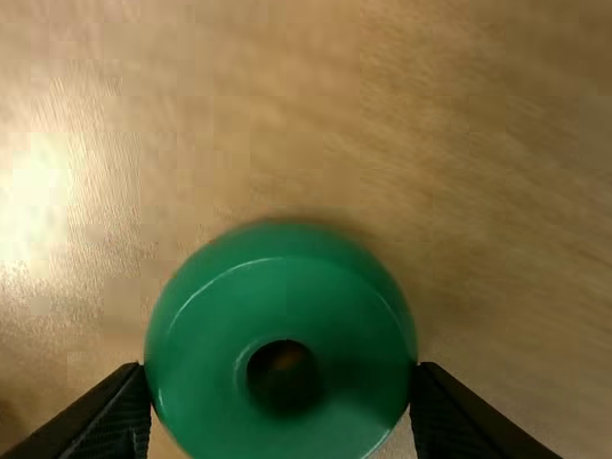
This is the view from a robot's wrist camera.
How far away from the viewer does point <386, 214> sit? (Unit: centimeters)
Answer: Estimated at 10.3 centimeters.
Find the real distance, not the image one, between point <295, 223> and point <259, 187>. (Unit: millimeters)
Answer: Best guess: 11 millimeters.
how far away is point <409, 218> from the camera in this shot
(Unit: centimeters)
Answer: Roughly 10.4 centimeters from the viewpoint.
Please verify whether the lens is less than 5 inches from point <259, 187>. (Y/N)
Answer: Y
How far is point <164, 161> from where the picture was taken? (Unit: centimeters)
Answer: Point <164, 161> sits about 9.5 centimeters away.
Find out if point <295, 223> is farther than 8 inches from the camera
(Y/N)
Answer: N
